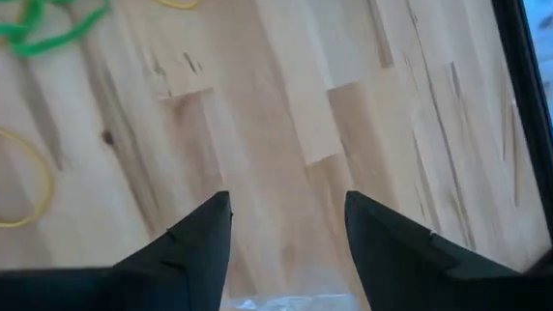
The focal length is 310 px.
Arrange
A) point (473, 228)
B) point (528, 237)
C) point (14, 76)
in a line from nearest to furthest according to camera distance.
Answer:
point (14, 76) < point (473, 228) < point (528, 237)

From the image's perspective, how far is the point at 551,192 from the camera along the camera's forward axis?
404mm

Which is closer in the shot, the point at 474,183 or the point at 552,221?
the point at 474,183

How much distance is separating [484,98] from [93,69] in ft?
1.288

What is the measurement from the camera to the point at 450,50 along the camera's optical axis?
34.2 cm

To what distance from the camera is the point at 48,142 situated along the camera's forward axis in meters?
0.177

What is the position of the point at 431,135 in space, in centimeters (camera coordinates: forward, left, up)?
(32.2, -15.6, 2.0)

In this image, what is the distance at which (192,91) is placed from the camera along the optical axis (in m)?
0.216

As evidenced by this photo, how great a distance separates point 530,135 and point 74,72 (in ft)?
1.601

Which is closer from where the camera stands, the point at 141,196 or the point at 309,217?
the point at 141,196

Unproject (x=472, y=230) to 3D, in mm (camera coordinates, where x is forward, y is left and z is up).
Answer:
(343, -211, -81)

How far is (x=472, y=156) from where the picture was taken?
350 mm

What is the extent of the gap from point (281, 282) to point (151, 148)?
0.450 ft

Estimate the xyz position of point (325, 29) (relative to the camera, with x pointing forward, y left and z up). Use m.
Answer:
(0.269, -0.041, 0.107)

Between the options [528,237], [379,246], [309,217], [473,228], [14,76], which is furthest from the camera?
[528,237]

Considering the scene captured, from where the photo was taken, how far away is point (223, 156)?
223 millimetres

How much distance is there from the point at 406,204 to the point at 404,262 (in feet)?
0.811

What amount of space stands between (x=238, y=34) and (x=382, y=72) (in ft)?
0.466

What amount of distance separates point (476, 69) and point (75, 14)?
390 millimetres

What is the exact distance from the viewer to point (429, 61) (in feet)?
1.070

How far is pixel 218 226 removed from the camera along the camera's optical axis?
0.078m

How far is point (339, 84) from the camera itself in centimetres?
27.3
